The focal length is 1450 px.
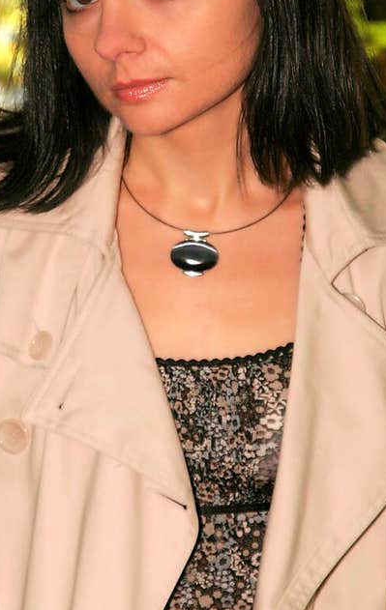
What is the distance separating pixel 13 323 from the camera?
2.07 m

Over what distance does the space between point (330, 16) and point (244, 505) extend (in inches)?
30.4

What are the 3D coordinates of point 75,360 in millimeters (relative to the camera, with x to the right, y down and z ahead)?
(-166, 78, 2054)

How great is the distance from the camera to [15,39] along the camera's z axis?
2389 millimetres

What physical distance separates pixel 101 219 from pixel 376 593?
68 centimetres

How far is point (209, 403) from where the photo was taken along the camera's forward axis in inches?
81.8

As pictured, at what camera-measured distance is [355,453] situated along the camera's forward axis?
206 centimetres

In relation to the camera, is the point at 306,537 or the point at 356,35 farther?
the point at 356,35

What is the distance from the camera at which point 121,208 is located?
7.53 feet

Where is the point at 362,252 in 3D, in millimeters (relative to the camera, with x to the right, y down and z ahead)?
(252, -78, 2180)

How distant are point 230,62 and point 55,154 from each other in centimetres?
31

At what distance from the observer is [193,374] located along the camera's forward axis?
6.87 ft

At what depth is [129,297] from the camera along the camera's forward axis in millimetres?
2115

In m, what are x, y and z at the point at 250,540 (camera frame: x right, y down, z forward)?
(0.08, 0.34, 2.07)

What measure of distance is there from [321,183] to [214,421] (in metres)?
0.44

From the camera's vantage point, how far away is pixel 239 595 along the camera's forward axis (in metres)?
2.05

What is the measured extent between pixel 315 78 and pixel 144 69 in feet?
1.18

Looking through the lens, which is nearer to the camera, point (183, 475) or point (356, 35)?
point (183, 475)

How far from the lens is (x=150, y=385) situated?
6.67 feet

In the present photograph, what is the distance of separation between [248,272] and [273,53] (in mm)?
337
